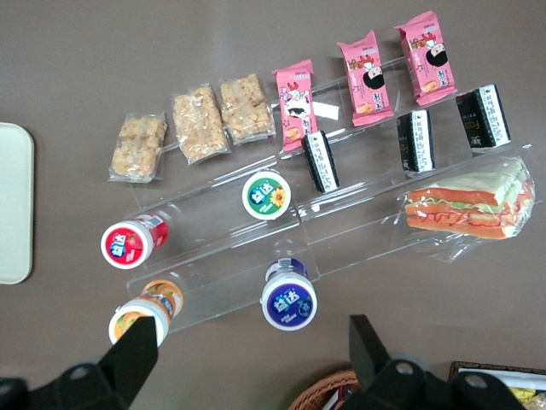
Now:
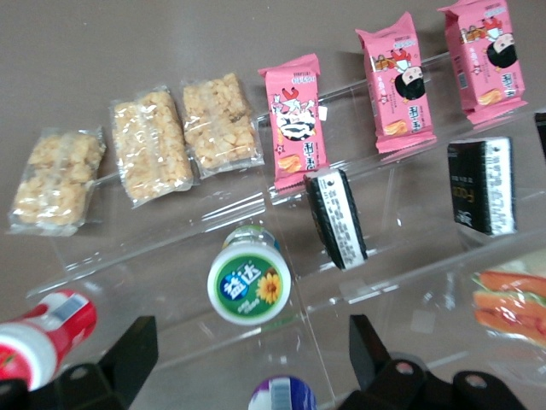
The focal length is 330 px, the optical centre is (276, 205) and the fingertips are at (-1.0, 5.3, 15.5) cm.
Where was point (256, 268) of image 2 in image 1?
[270, 185]
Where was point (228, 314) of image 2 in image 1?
[254, 212]
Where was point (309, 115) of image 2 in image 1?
[305, 100]
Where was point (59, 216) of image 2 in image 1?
[141, 169]
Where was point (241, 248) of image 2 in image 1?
[261, 174]
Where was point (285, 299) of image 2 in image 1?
[287, 205]
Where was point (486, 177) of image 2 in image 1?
[413, 134]
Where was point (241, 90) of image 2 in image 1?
[260, 85]
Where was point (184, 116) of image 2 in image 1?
[221, 103]
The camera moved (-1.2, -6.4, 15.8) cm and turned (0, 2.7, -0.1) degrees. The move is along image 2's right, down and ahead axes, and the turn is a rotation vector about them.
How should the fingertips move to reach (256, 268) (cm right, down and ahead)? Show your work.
Match in image 1: (270, 185)
Lens distortion: small
Corrected for the turn = (270, 185) rotated by (0, -2.7, 0.1) degrees = (254, 185)
Shift in y = 185 − 268 = -83 px
Pixels from centre = 185 − 205 = -20 px
Depth = (focal length × move down − pixels from centre × move ahead) / shift = (330 × (-6.4) − (-20) × 15.8) / (-83) = (-2112 − (-316)) / (-83) = -1796 / (-83) = 21.6 cm
Right of the camera = (x − centre x) × depth / focal length = (256 − 276) × 21.6 / 330 = -1.3 cm
Down from the camera = (y − centre y) × depth / focal length = (268 − 205) × 21.6 / 330 = 4.1 cm
From the fingertips = (right, down, depth) − fingertips = (-1.3, 4.1, 21.6) − (-1.0, 5.3, 15.5) = (-0.3, -1.2, 6.1) cm
Between the fingers? no
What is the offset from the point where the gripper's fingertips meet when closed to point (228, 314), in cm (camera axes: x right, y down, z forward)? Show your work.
Match in image 1: (254, 212)
Lens distortion: small
Corrected for the turn = (254, 212) rotated by (0, -2.7, 0.1) degrees = (238, 212)
Shift in y = 212 − 314 = -102 px
Pixels from centre = 212 − 205 = 7 px
Depth = (focal length × move down − pixels from centre × move ahead) / shift = (330 × (-6.4) − 7 × 15.8) / (-102) = (-2112 − 110.6) / (-102) = -2222.6 / (-102) = 21.8 cm
Right of the camera = (x − centre x) × depth / focal length = (228 − 276) × 21.8 / 330 = -3.2 cm
Down from the camera = (y − centre y) × depth / focal length = (314 − 205) × 21.8 / 330 = 7.2 cm
From the fingertips = (right, down, depth) − fingertips = (-3.2, 7.2, 21.8) − (-1.0, 5.3, 15.5) = (-2.2, 1.9, 6.3) cm
Between the fingers? no
